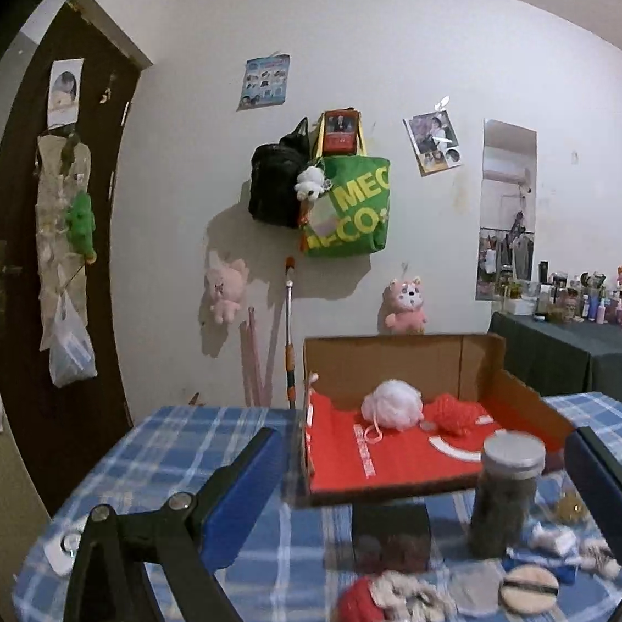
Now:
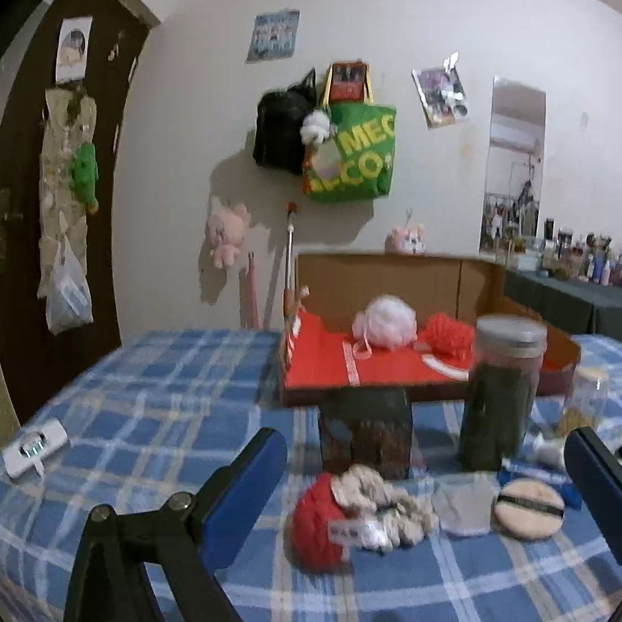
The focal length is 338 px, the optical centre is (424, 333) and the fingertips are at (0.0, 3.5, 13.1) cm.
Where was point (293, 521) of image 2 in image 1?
[339, 616]
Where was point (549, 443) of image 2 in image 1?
[547, 531]
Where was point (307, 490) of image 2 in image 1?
[348, 589]
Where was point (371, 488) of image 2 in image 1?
[401, 589]
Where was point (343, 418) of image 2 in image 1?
[372, 533]
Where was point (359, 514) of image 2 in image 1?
[395, 613]
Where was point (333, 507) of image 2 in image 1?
[374, 609]
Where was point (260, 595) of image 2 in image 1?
out of view
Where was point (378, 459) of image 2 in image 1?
[403, 558]
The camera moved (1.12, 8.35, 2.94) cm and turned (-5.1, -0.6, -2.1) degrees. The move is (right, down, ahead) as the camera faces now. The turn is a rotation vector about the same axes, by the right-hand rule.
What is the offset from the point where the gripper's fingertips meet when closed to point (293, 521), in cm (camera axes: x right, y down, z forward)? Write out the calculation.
Same point in image 1: (339, 616)
Lens distortion: too large to triangulate
Depth by eye ≈ 17.1 cm
Right of the camera ≈ -7.9 cm
Down from the camera ≈ 11.4 cm
From the fingertips = (right, down, depth) − fingertips = (-7.9, 11.4, 17.1) − (0.0, 3.5, 13.1) = (-7.9, 7.9, 4.0) cm
If I closed now, would that point be between the fingertips? no
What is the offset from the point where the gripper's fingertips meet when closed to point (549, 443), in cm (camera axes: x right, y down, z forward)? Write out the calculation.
Same point in image 1: (547, 531)
Lens distortion: too large to triangulate
Depth by eye ≈ 26.5 cm
Right of the camera ≈ 10.8 cm
Down from the camera ≈ 9.4 cm
From the fingertips = (right, down, depth) − fingertips = (10.8, 9.4, 26.5) − (0.0, 3.5, 13.1) = (10.8, 5.9, 13.4) cm
If I closed now, would that point be between the fingertips? no
